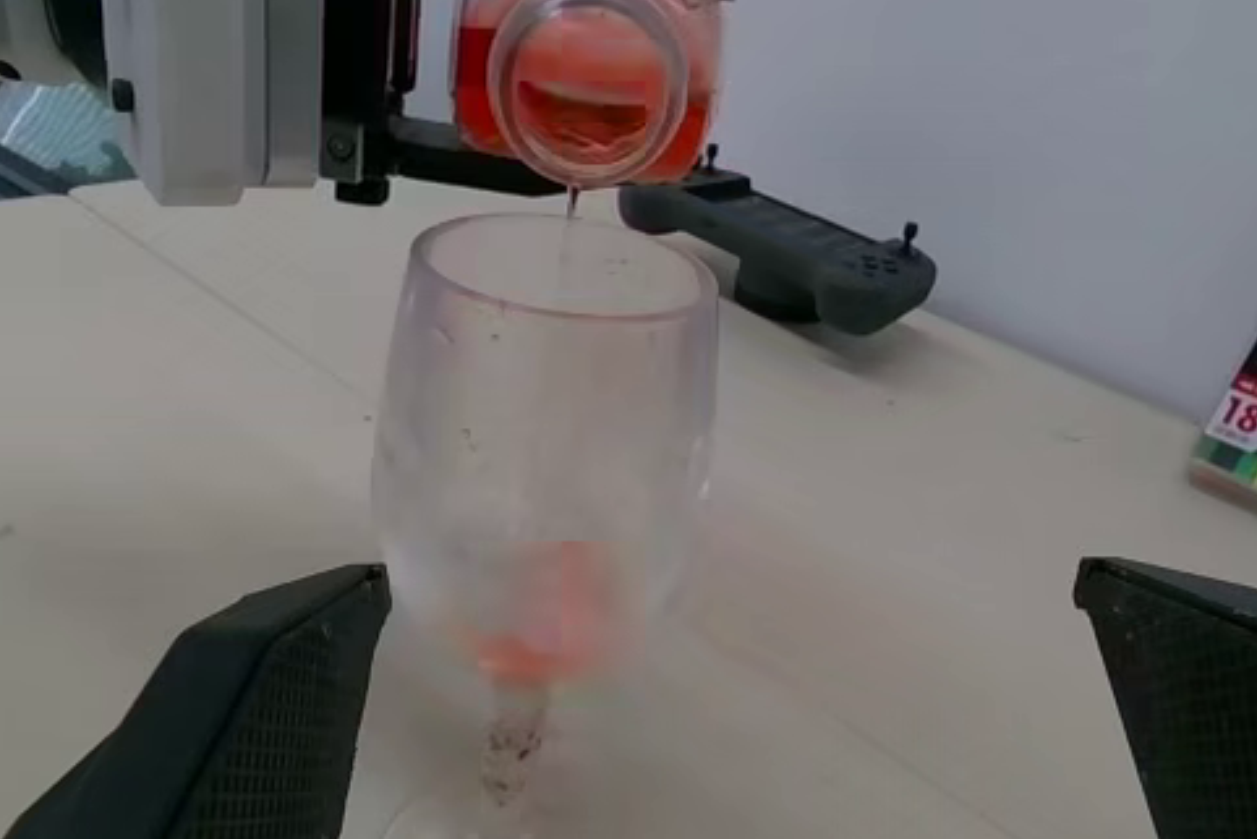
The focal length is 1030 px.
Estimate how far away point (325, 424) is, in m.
0.46
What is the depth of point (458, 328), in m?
0.17
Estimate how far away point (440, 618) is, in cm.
20.1
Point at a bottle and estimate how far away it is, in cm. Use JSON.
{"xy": [584, 61], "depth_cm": 19.5}
